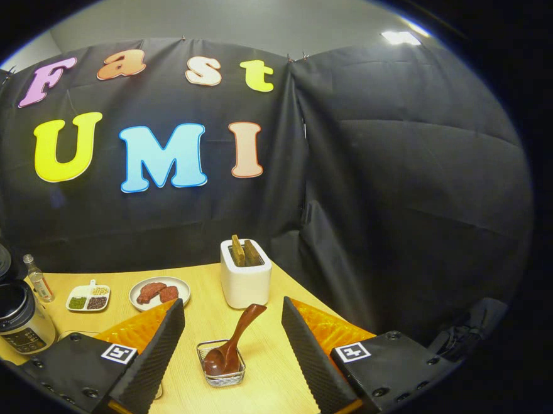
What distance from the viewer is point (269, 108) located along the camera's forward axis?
995 millimetres

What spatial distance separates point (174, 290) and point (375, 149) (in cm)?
101.6

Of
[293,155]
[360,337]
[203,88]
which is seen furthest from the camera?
[293,155]

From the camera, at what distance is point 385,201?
783 mm

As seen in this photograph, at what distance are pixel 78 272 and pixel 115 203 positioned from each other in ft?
1.313

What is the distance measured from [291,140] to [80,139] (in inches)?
40.77

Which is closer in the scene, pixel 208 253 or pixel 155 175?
pixel 155 175

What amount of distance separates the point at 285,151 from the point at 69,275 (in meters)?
1.257

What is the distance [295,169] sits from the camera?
1.070 meters

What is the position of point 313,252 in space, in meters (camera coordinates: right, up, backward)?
(0.196, -0.259, -0.999)

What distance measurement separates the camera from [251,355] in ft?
1.079

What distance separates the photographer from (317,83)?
3.207 ft

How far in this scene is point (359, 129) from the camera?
84.1 cm

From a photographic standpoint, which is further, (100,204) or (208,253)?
(208,253)

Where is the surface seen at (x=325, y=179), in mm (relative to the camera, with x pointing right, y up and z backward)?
(265, 165, -1045)

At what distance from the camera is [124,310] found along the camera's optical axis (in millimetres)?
383

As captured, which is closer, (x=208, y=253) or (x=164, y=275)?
(x=164, y=275)

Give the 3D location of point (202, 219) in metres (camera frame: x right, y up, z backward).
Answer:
(-0.324, -0.060, -0.834)

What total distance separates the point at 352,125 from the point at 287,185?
509 mm

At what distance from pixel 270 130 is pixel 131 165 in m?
0.717

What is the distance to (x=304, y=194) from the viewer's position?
3.663 ft

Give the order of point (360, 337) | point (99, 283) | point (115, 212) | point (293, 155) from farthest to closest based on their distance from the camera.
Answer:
point (293, 155)
point (115, 212)
point (99, 283)
point (360, 337)

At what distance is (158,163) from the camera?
0.687 metres
